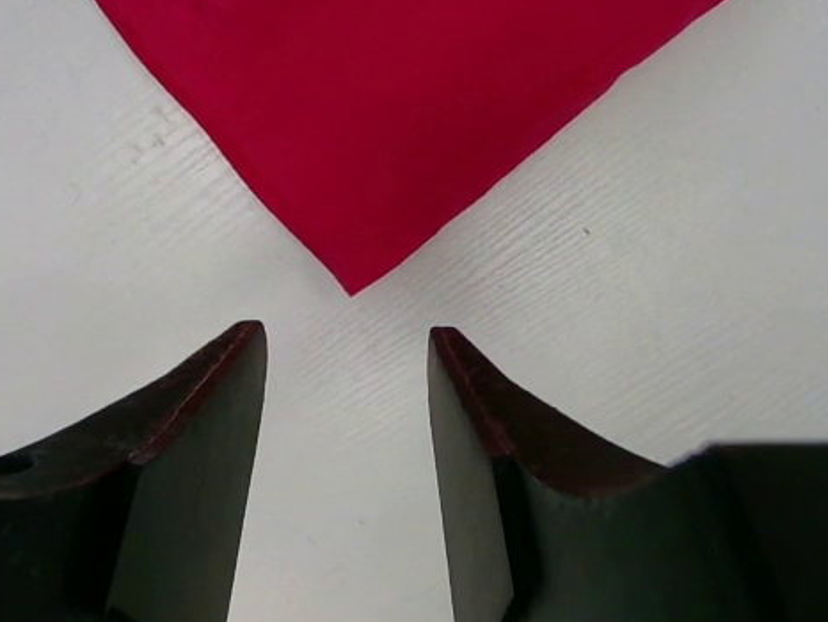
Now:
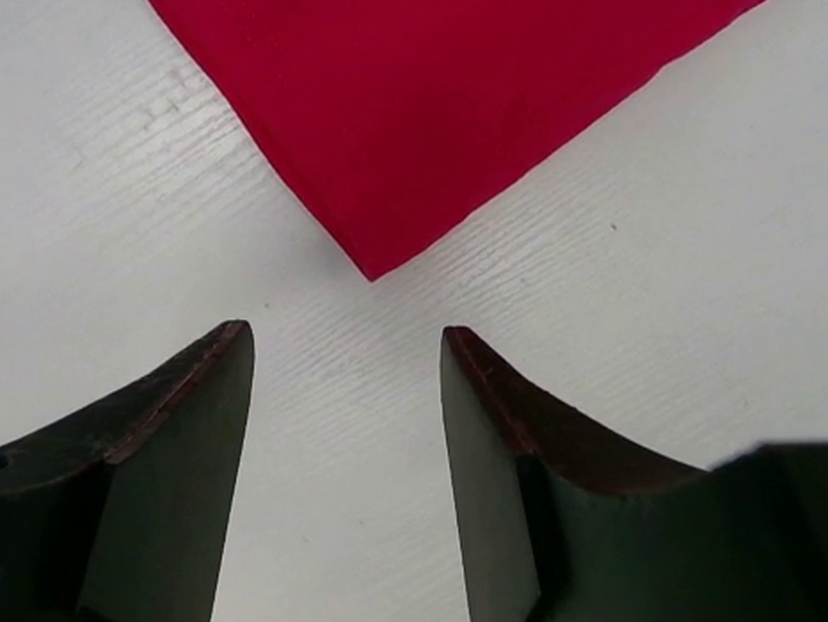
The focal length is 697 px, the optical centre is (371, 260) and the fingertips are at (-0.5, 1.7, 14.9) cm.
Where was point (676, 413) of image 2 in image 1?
[661, 408]
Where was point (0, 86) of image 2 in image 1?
[1, 131]
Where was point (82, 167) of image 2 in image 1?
[80, 202]
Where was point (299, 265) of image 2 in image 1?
[286, 283]
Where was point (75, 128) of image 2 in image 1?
[71, 166]
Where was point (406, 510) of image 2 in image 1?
[402, 511]
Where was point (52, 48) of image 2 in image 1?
[44, 94]
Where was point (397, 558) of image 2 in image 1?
[396, 557]
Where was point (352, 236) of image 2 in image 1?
[332, 256]
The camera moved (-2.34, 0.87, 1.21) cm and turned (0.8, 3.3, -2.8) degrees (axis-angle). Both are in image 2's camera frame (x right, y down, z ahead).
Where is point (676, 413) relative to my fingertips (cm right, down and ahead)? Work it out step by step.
Same point in image 1: (661, 408)
Lens distortion: small
Without the rotation = (661, 408) rotated by (-0.8, -3.3, 2.8) degrees = (608, 428)
Parallax in x = 608 - 676 = -68 px
Pixels from centre = 608 - 371 = 237 px
Depth = (focal length * move right - pixels from centre * move ahead) / parallax = (697 * (-2.34) - 237 * 1.21) / (-68) = (-1630.98 - 286.77) / (-68) = -1917.75 / (-68) = 28.2 cm
Right of the camera = (x - centre x) * depth / focal length = (676 - 371) * 28.2 / 697 = 12.3 cm
Down from the camera = (y - centre y) * depth / focal length = (413 - 260) * 28.2 / 697 = 6.2 cm
Offset = (right, down, depth) - fingertips = (12.3, 6.2, 28.2) - (-0.5, 1.7, 14.9) = (12.8, 4.5, 13.3) cm
Between the fingers? no
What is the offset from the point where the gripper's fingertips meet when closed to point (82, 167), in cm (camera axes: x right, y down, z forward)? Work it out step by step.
Same point in image 1: (80, 202)
Lens distortion: small
Without the rotation = (80, 202) rotated by (-0.8, -3.3, 2.8) degrees = (35, 195)
Parallax in x = 35 - 82 = -47 px
Pixels from centre = 35 - 371 = -336 px
Depth = (focal length * move right - pixels from centre * move ahead) / parallax = (697 * (-2.34) - (-336) * 1.21) / (-47) = (-1630.98 - (-406.56)) / (-47) = -1224.42 / (-47) = 26.1 cm
Right of the camera = (x - centre x) * depth / focal length = (82 - 371) * 26.1 / 697 = -10.8 cm
Down from the camera = (y - centre y) * depth / focal length = (167 - 260) * 26.1 / 697 = -3.5 cm
Offset = (right, down, depth) - fingertips = (-10.8, -3.5, 26.1) - (-0.5, 1.7, 14.9) = (-10.3, -5.2, 11.2) cm
Between the fingers? no
